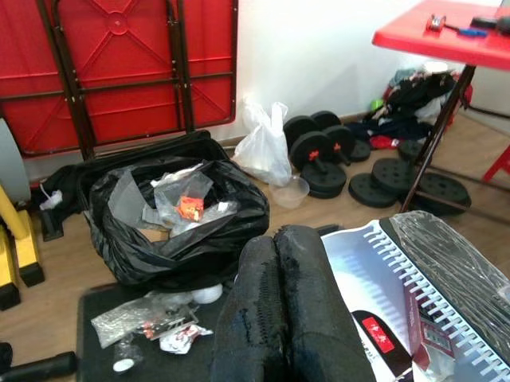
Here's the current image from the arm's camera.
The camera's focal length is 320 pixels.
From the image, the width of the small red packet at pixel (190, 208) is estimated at 76 mm.
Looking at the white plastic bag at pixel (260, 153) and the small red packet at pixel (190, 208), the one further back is the white plastic bag.
